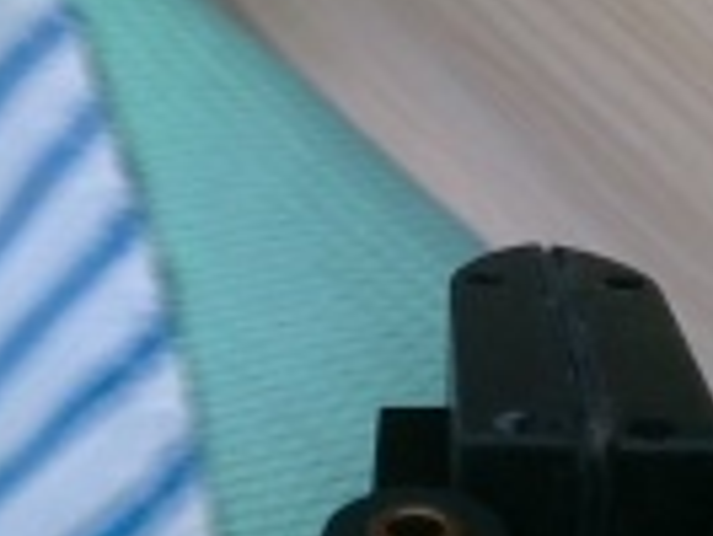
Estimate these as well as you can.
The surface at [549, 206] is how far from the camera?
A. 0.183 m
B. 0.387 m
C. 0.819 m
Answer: A. 0.183 m
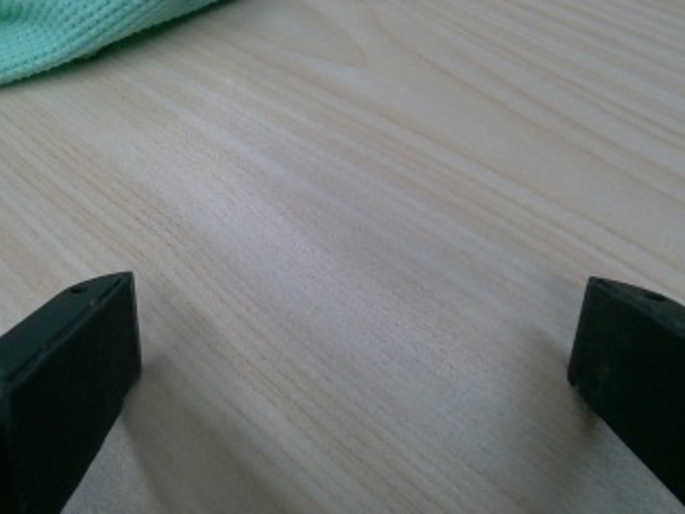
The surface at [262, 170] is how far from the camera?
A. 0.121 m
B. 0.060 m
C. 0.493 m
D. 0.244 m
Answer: A. 0.121 m
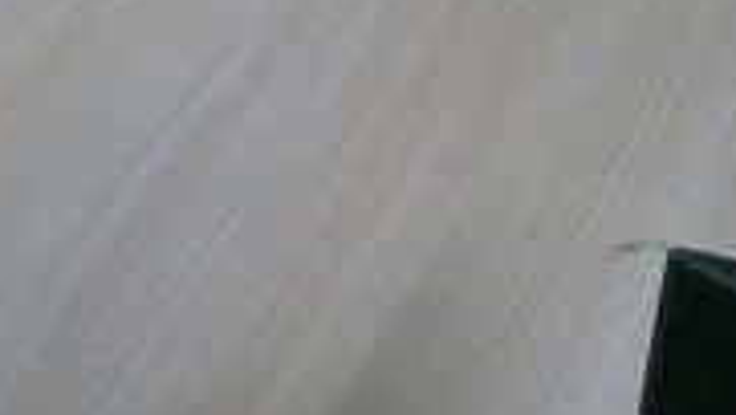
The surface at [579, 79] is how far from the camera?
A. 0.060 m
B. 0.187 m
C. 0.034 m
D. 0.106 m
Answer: B. 0.187 m
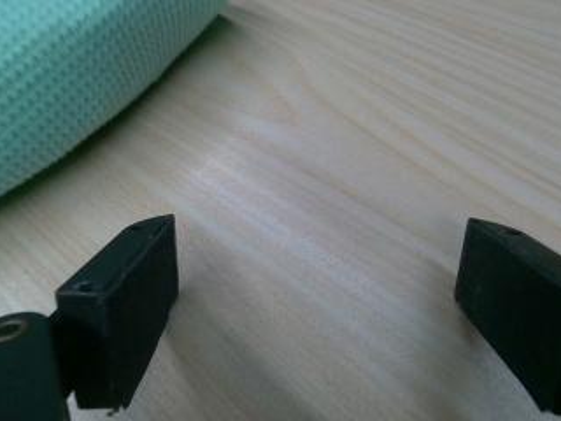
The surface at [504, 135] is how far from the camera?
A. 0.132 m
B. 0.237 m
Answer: A. 0.132 m
